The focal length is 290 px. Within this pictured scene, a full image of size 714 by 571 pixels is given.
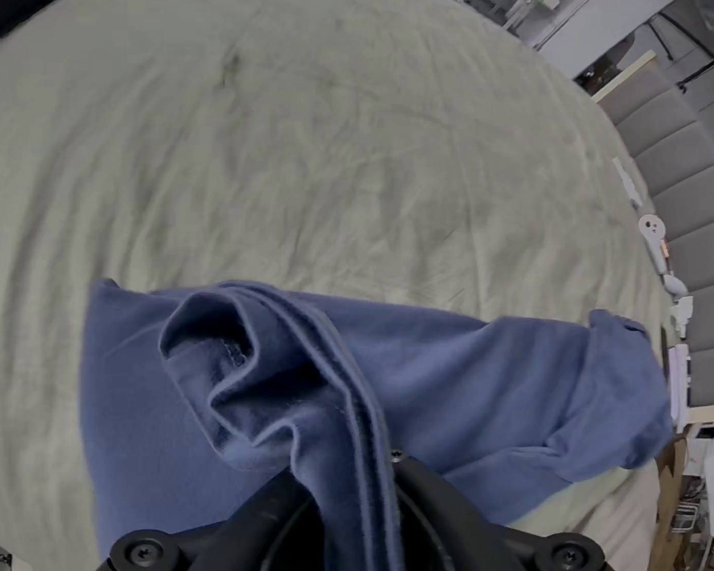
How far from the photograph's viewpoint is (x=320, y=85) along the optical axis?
0.627 feet

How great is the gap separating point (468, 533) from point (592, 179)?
53.7 centimetres

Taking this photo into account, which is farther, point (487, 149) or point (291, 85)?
point (487, 149)

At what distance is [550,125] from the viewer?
35.8 cm

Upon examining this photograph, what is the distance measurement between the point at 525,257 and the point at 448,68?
9.97 inches

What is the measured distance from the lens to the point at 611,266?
294mm

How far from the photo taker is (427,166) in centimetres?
20.0

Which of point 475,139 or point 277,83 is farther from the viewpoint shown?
point 475,139

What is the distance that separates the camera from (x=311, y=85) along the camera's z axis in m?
0.19

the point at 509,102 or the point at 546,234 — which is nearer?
the point at 546,234

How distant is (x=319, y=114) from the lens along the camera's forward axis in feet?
0.59

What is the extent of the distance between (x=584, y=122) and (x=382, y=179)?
688 mm

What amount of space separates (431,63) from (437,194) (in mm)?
214

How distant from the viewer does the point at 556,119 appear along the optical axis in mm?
386

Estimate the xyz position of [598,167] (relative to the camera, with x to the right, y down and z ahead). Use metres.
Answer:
(0.454, -0.237, 0.402)

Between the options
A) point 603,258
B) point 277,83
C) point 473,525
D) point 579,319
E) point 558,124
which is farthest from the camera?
point 558,124

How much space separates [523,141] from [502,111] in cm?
4.8

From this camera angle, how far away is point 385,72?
0.23 metres

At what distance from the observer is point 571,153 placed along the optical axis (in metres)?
0.35

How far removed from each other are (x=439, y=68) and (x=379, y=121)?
0.17m

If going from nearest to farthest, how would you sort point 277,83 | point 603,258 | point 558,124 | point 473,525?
point 473,525 < point 277,83 < point 603,258 < point 558,124

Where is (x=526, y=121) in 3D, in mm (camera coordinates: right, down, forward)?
(229, -229, 316)

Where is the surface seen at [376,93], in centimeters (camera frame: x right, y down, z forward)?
(1.6, -16.0, 21.0)
